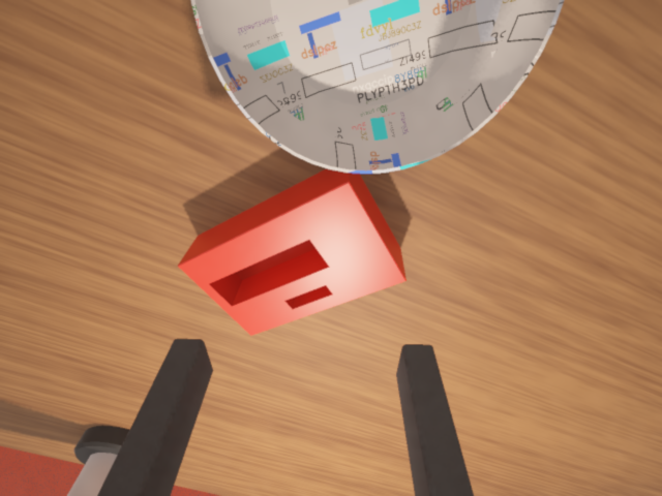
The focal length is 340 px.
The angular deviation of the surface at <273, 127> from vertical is 18 deg.
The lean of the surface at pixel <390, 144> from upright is 34 deg.
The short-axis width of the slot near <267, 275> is 2 centimetres.
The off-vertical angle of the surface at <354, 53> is 90 deg.
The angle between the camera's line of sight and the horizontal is 53 deg.
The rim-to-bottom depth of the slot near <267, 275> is 2 centimetres.
